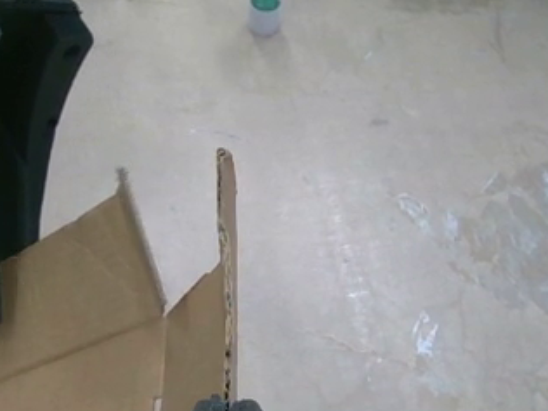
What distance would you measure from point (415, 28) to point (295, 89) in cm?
9.8

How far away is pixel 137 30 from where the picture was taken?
0.49 metres

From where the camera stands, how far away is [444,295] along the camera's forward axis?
16.17 inches

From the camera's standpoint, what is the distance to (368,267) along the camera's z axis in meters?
0.41

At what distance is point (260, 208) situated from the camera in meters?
0.43

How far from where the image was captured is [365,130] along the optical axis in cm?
46.5

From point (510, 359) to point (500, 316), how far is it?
0.03 metres

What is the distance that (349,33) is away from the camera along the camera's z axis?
50.6 centimetres

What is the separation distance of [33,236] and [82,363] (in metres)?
0.06

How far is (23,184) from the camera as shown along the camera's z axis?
0.30m

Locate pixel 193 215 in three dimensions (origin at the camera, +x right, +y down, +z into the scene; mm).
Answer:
(-46, 6, 423)

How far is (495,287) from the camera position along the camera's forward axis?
41.6 cm

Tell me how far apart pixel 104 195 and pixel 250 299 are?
0.10 metres

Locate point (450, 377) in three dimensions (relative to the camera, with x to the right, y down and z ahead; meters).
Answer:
(0.090, 0.089, 0.386)

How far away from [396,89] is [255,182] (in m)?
0.12

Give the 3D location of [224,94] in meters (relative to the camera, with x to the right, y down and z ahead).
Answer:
(-0.031, -0.067, 0.470)

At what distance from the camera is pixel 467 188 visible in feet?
1.48
